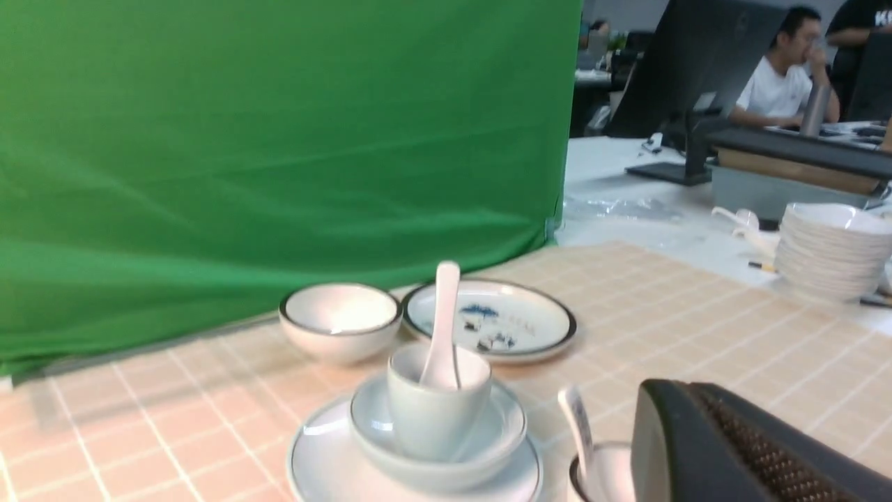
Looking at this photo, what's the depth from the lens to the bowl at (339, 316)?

The depth of the bowl at (339, 316) is 24.5 inches.

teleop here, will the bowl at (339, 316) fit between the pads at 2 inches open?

Nope.

